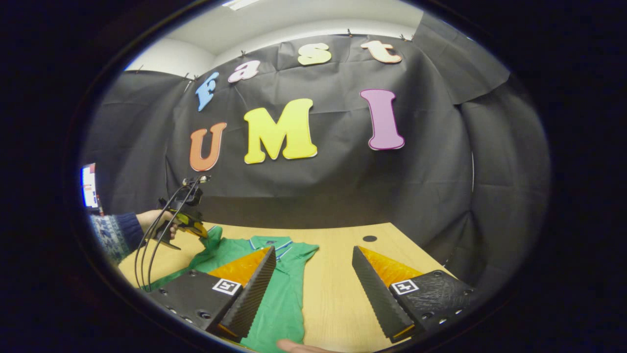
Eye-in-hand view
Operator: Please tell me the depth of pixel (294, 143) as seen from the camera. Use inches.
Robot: The z-distance from the camera to pixel (294, 143) is 25.2 in.
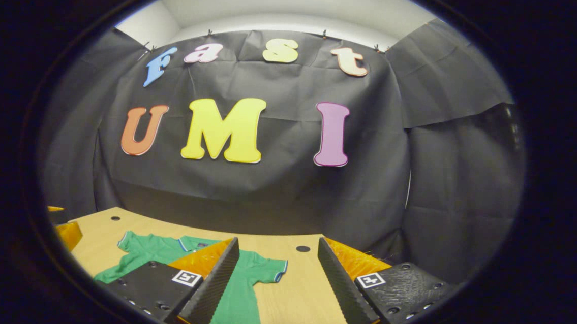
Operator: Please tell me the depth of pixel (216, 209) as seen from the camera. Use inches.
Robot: The z-distance from the camera to pixel (216, 209) is 23.0 in.
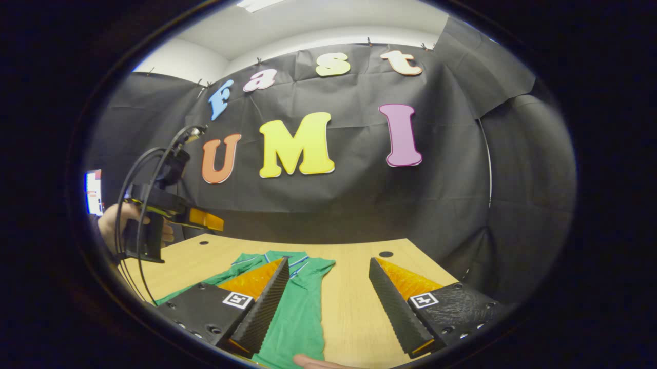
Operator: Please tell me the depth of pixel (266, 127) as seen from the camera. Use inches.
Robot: The z-distance from the camera to pixel (266, 127) is 28.7 in.
